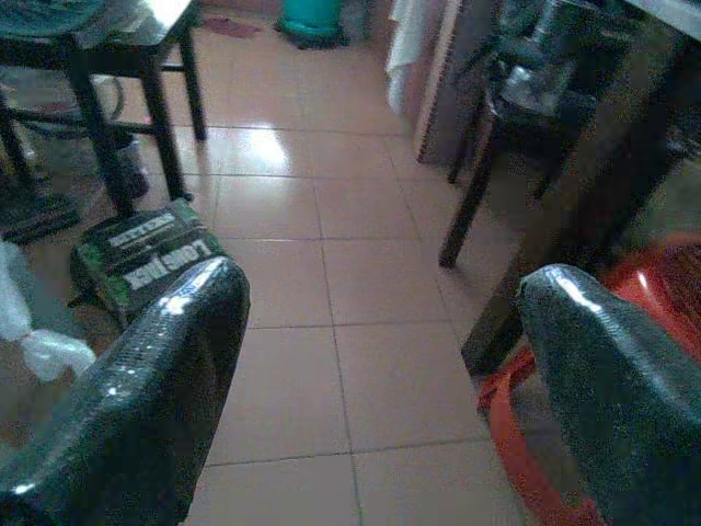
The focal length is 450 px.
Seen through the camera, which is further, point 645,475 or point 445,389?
point 445,389

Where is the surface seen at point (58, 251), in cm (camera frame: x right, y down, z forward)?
(-64.8, -1.4, 97.4)

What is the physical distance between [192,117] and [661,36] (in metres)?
1.15

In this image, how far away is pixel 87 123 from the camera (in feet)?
2.50

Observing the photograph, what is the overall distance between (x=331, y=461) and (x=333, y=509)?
7.3 centimetres

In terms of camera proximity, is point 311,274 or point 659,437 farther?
point 311,274

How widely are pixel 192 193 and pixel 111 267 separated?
0.41 m

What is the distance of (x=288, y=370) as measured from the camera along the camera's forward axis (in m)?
0.86

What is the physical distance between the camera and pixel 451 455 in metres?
0.79

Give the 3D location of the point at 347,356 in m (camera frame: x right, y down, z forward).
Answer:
(-0.009, 0.200, 0.896)

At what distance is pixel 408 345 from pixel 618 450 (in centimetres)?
87.5

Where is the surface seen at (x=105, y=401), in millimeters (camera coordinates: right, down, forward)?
(-31, 18, 55)

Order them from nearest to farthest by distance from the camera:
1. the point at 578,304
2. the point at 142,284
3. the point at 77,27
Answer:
the point at 578,304
the point at 77,27
the point at 142,284

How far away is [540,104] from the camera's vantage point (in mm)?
901

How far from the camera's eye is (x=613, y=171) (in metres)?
0.56

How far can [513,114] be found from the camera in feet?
2.88

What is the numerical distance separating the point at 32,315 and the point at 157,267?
0.676 feet

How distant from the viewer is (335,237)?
1118 mm

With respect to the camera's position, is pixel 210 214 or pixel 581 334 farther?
pixel 210 214

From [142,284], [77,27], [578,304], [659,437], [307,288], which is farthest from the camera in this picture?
[307,288]

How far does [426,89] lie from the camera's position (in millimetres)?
1341

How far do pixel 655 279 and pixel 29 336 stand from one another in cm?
80.2

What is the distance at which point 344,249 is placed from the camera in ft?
3.58
